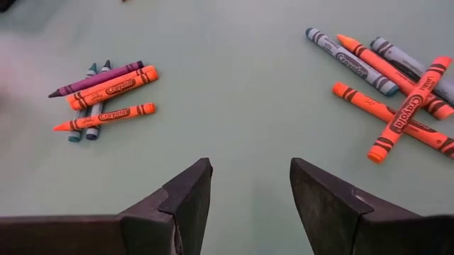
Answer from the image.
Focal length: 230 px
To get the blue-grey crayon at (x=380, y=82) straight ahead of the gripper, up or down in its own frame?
It's up.

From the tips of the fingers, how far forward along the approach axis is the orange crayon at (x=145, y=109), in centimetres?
Roughly 9.7 cm ahead of the tips.

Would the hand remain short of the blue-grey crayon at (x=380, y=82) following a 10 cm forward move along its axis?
nope

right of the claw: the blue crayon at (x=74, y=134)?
nope

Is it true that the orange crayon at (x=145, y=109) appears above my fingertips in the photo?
Yep.

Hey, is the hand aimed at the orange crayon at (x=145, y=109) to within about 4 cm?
nope

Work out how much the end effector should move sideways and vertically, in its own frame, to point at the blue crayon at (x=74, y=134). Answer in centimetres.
Move the gripper 15.2 cm left and 2.0 cm down.

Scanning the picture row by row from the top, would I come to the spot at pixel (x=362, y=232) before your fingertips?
Nope.

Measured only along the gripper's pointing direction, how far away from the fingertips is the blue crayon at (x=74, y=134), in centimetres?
About 9.7 cm along the axis.

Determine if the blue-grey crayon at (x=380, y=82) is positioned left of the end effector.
nope

